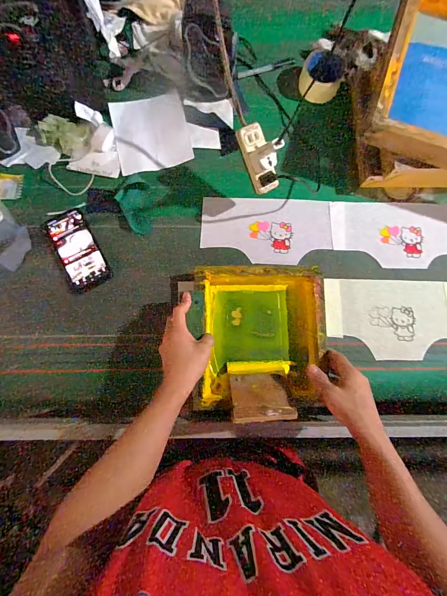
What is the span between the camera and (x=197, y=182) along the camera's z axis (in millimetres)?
636

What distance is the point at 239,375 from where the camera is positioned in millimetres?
544

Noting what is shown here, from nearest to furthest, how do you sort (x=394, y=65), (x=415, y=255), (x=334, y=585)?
(x=334, y=585) → (x=394, y=65) → (x=415, y=255)

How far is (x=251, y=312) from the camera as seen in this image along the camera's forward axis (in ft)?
1.964

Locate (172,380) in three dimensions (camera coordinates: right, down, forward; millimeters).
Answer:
(-78, 128, 478)

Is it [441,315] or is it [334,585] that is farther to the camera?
[441,315]

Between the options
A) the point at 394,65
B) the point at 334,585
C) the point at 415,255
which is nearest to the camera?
the point at 334,585

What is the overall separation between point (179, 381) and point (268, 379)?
6.20 inches

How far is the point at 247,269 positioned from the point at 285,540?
1.277 feet

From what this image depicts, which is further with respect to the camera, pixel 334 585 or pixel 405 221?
pixel 405 221

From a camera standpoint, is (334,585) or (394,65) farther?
(394,65)

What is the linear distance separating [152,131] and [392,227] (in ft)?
1.724

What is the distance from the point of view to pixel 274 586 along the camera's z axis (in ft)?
0.852

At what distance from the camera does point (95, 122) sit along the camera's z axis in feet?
2.071

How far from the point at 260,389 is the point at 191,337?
5.93 inches

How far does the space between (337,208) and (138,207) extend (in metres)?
0.399

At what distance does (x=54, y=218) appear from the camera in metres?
0.608

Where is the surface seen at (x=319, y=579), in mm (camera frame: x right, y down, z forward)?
(82, 240, 262)

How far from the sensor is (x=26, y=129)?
24.53 inches

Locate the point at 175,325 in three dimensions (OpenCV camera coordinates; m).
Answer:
(-0.076, 0.044, 0.500)

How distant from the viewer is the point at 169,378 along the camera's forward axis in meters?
0.481

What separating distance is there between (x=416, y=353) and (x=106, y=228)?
25.05 inches

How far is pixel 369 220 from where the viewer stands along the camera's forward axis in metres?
0.621
